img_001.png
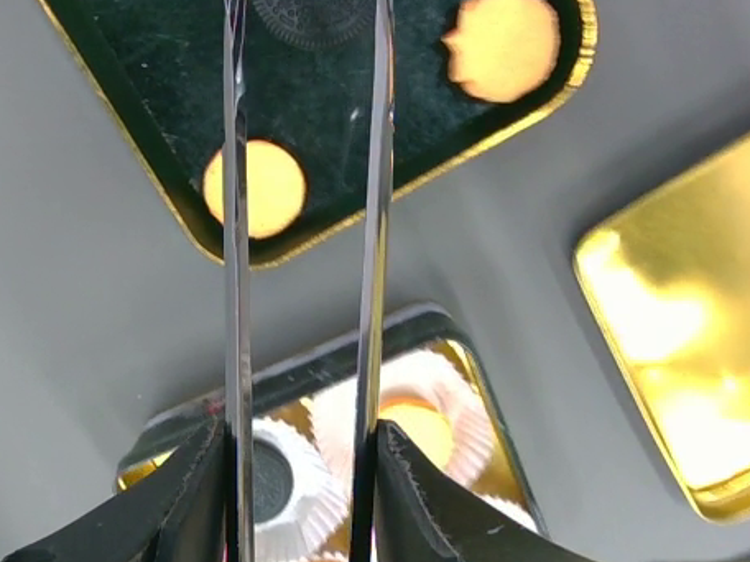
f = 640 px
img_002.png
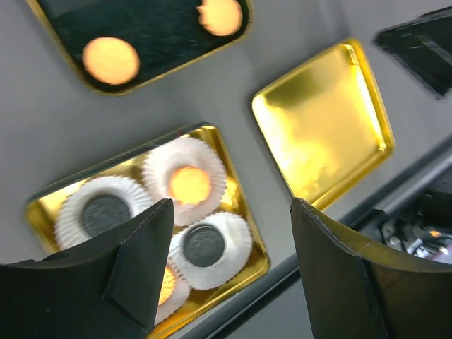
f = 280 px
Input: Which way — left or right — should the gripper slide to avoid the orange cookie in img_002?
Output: Right.
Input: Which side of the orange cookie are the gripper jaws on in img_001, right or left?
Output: Left.
